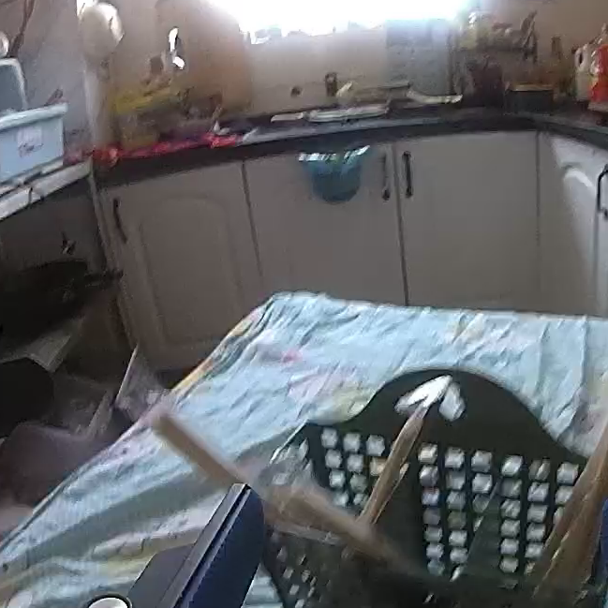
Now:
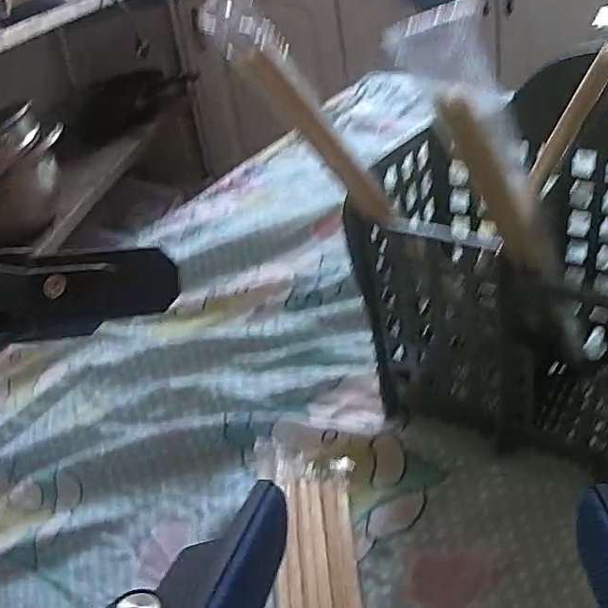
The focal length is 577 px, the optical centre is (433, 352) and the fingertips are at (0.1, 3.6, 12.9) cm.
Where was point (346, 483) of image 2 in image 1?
out of view
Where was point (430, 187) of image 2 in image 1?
[312, 469]
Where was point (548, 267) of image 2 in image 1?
[391, 559]
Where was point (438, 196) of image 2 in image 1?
[320, 474]
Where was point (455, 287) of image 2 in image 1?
[332, 570]
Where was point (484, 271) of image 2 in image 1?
[349, 561]
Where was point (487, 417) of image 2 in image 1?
out of view
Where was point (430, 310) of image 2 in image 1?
[316, 580]
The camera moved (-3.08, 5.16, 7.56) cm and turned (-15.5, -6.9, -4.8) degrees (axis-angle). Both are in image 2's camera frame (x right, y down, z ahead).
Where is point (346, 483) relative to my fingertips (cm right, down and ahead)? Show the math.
In image 1: out of view, so can't triangulate
Estimated depth ≈ 24.8 cm
Right of the camera ≈ -3.8 cm
Down from the camera ≈ 5.8 cm
Offset = (right, down, depth) - fingertips = (-3.8, 5.8, 24.8) - (0.1, 3.6, 12.9) = (-3.9, 2.2, 11.9) cm
Between the fingers? no
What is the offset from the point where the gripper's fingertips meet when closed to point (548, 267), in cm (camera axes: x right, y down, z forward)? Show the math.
In image 1: (391, 559)
Lens distortion: too large to triangulate
Estimated depth ≈ 18.8 cm
Right of the camera = (x - centre x) · depth / focal length = (548 - 433) · 18.8 / 577 = 3.7 cm
Down from the camera = (y - centre y) · depth / focal length = (267 - 352) · 18.8 / 577 = -2.8 cm
Offset = (right, down, depth) - fingertips = (3.7, -2.8, 18.8) - (0.1, 3.6, 12.9) = (3.6, -6.4, 5.9) cm
Between the fingers? no
